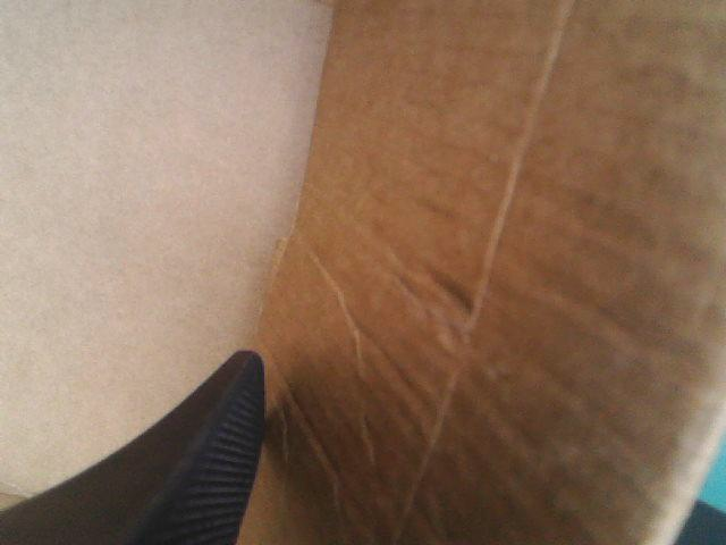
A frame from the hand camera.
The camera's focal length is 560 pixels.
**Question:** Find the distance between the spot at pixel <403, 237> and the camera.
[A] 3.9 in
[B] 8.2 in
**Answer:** [A]

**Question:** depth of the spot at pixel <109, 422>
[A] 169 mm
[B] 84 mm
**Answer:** [A]

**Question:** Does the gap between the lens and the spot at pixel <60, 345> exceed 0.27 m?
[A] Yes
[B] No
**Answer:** [B]

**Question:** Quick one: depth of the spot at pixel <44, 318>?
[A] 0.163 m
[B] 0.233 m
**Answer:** [A]

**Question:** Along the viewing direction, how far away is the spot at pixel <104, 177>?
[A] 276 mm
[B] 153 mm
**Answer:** [B]

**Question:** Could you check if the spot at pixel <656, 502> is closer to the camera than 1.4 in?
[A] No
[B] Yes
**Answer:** [A]

